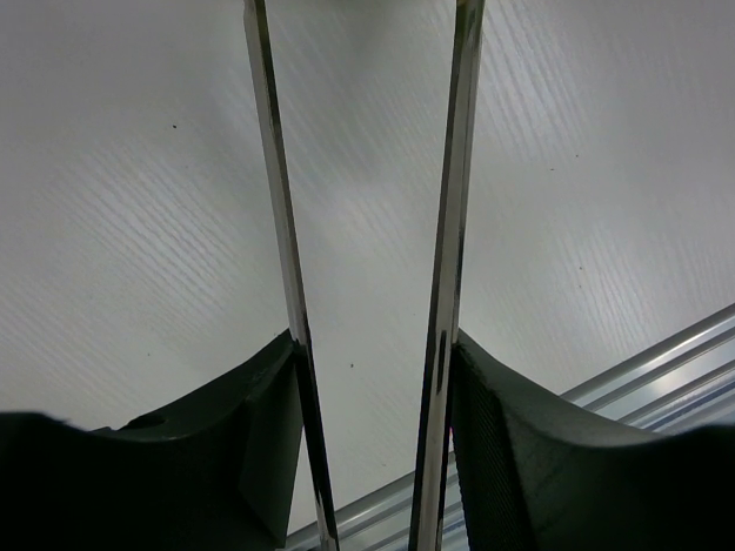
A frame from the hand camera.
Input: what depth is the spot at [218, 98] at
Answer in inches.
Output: 7.1 in
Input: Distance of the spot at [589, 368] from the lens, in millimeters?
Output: 285 mm
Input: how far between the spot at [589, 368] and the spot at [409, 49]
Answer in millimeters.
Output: 218 mm
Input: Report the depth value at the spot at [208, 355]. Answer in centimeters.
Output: 24.0 cm
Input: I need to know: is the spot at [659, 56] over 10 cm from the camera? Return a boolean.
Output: true
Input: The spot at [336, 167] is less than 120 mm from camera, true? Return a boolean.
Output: false
